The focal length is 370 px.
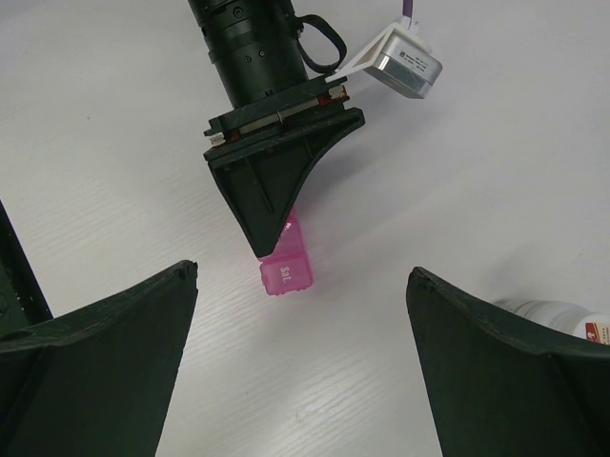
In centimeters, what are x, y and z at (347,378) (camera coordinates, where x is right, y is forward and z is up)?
(3.4, 30.9, -12.5)

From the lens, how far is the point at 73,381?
7.3 centimetres

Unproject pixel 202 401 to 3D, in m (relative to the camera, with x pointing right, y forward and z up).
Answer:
(-0.085, 0.304, -0.142)

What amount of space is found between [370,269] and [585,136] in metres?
0.24

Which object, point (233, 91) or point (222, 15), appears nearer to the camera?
point (222, 15)

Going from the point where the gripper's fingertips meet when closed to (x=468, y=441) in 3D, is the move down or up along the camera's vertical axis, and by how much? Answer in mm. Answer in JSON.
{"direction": "down", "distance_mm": 35}

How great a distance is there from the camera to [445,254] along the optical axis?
0.33m

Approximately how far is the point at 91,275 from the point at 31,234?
0.07 meters

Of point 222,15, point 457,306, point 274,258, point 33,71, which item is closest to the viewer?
point 457,306

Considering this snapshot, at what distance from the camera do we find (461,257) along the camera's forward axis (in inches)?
12.81

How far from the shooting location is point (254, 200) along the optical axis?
243mm

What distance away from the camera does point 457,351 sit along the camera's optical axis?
0.10m

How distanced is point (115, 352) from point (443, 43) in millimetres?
383

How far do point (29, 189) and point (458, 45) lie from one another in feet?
1.38

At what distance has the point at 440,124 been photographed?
34.4 cm

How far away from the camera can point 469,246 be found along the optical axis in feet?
1.07

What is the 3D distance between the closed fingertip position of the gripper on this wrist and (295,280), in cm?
14.9

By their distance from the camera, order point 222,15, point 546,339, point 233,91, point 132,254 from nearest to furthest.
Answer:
point 546,339 → point 222,15 → point 233,91 → point 132,254

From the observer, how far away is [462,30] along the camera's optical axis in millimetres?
359

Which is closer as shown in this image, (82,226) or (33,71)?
(82,226)

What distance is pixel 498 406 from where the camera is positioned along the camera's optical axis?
76 mm

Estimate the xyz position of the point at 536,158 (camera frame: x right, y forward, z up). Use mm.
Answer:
(211, 340, 64)

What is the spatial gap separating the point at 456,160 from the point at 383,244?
10.3 centimetres

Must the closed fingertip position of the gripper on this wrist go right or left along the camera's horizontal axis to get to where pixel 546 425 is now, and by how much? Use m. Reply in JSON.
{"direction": "right", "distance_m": 0.044}

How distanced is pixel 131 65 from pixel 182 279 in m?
0.30

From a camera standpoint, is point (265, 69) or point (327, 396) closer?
point (265, 69)

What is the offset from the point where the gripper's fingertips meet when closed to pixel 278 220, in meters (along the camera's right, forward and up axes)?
(-0.016, 0.102, 0.023)
